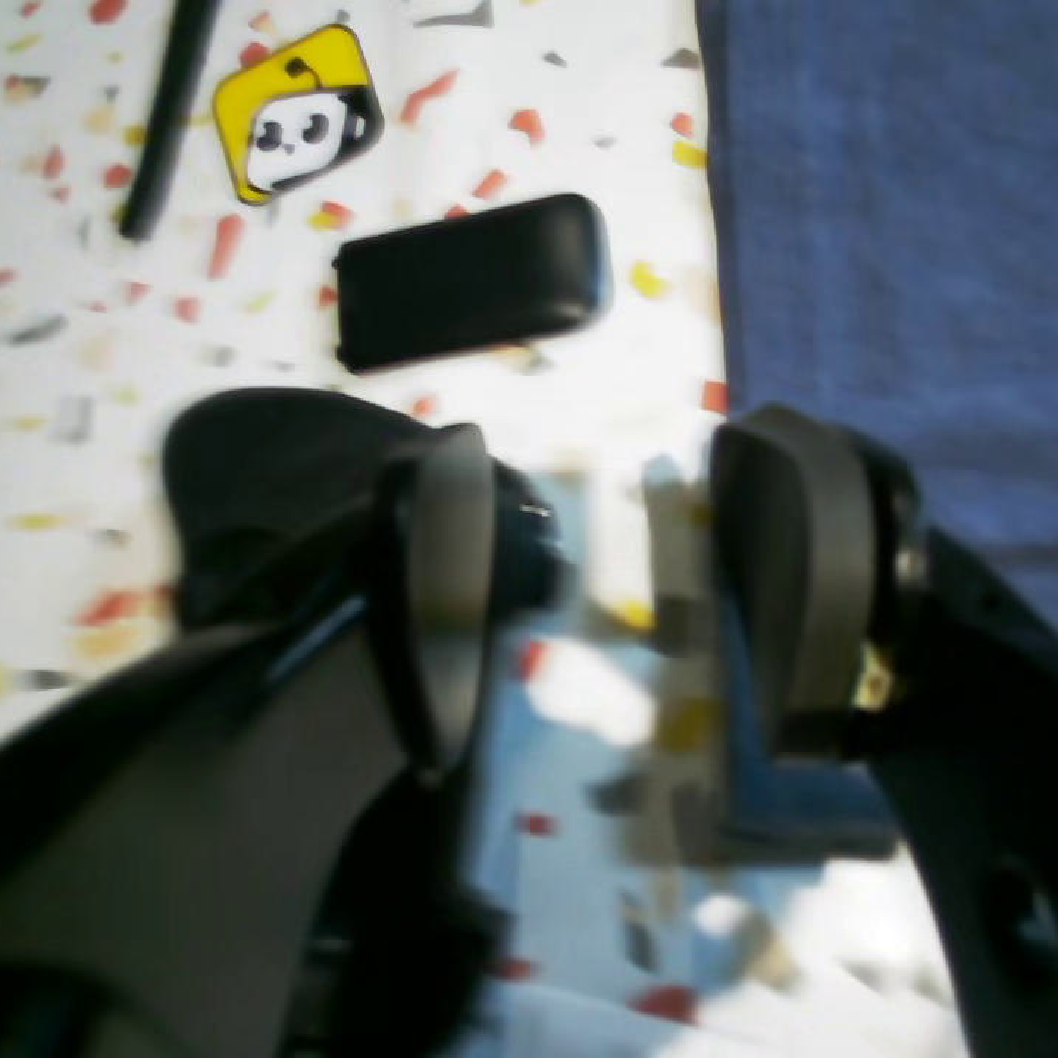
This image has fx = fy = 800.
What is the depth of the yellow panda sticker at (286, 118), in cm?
24.8
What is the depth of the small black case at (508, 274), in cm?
21.9
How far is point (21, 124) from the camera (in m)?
0.27
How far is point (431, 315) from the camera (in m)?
0.21
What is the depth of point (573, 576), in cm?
18.6
